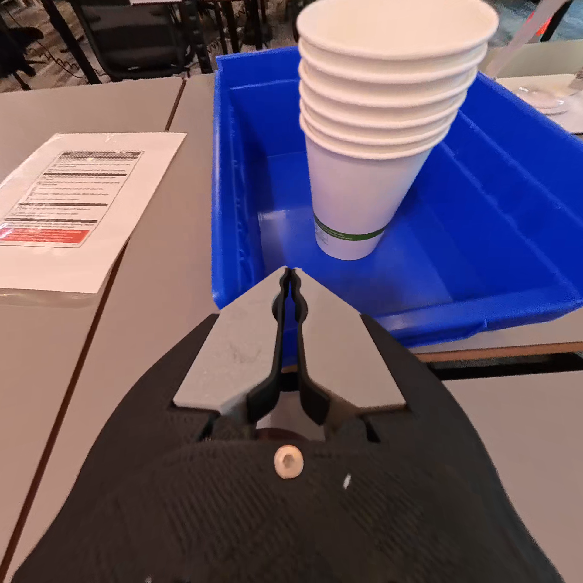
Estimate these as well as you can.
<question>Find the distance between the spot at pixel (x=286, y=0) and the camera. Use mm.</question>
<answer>3216 mm</answer>
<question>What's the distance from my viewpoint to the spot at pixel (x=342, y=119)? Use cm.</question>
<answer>12.2 cm</answer>
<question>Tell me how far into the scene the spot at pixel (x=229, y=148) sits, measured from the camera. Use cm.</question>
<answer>19.4 cm</answer>
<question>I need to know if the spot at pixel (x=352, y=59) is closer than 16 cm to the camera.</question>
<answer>yes</answer>
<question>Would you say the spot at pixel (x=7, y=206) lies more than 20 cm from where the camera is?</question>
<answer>yes</answer>
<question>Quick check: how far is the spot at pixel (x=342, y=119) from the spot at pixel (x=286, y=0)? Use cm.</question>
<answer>485.2 cm</answer>
